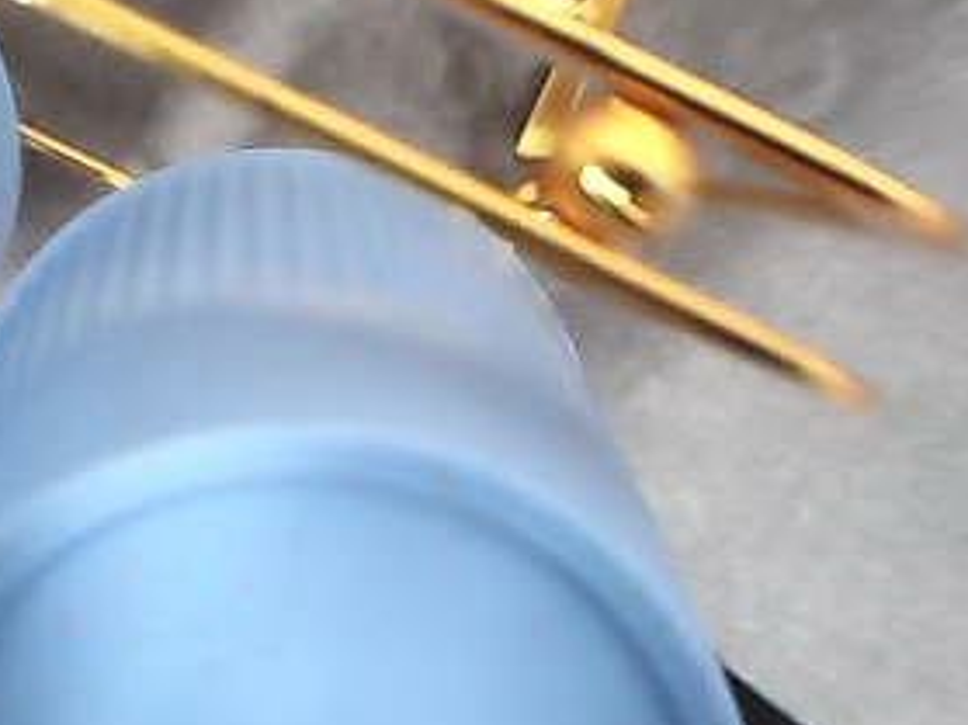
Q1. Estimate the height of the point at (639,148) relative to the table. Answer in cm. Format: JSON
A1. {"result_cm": 4.5}

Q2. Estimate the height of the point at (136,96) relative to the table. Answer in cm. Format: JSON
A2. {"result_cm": 0.0}

